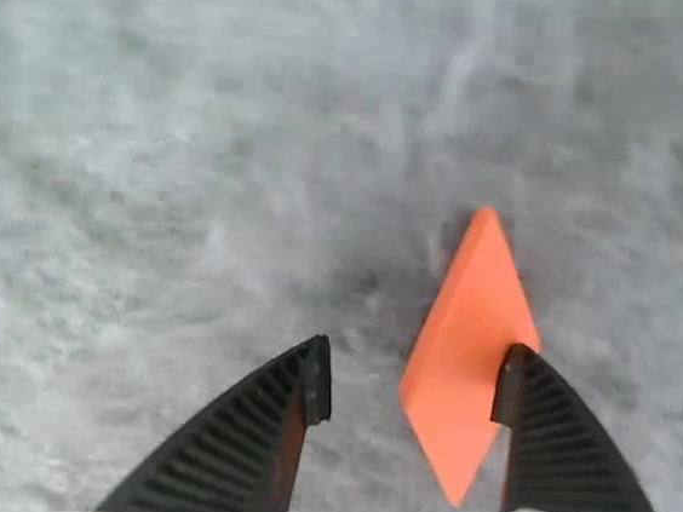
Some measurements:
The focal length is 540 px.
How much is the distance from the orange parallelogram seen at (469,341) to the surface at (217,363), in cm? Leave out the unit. 5.9
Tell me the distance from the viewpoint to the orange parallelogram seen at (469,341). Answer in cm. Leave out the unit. 11.7
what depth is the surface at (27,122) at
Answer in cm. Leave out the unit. 11.4
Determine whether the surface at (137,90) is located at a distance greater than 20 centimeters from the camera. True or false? false
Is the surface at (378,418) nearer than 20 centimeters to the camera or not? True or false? true
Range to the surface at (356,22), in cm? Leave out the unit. 10.6
